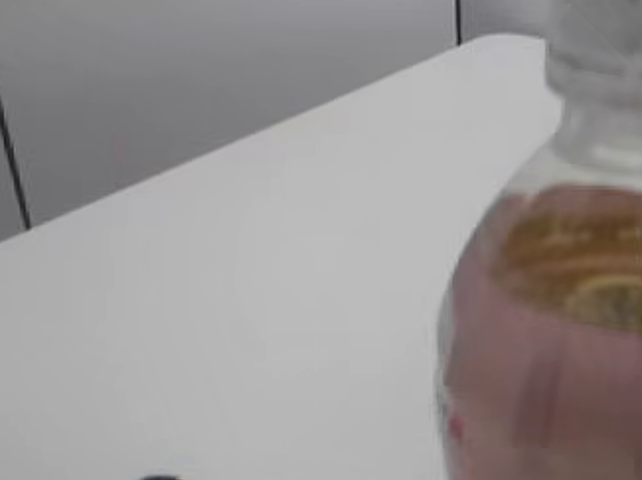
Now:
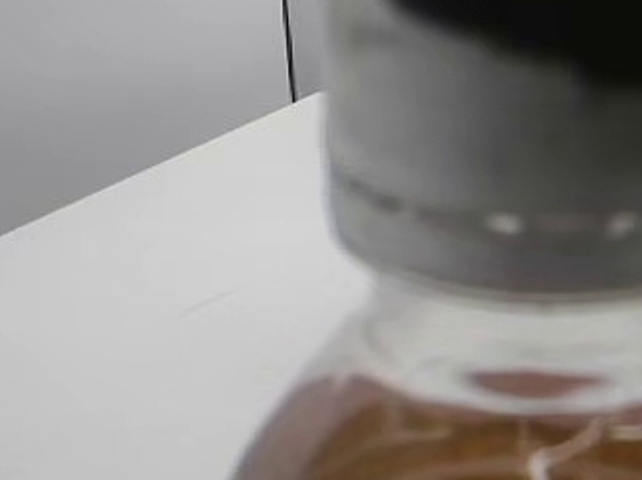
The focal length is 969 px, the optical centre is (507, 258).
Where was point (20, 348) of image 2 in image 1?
[240, 239]
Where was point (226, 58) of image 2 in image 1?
[402, 6]
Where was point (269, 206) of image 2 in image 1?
[436, 137]
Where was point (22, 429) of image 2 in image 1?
[245, 299]
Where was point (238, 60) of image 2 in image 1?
[412, 8]
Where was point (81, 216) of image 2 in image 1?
[282, 138]
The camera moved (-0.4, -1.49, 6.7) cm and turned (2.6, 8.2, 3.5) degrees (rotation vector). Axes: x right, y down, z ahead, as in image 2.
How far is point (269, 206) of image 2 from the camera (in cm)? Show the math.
In image 1: (436, 137)
Lens distortion: small
Corrected for the turn = (436, 137) rotated by (-2.6, -8.2, -3.5) degrees = (289, 188)
Disparity in x = 289 - 269 = 20 px
Pixels from centre = 289 - 507 = -218 px
Depth = (focal length * move right - pixels from centre * move ahead) / disparity = (969 * (-0.4) - (-218) * 6.7) / 20 = (-387.6 - (-1460.6)) / 20 = 1073 / 20 = 53.6 cm
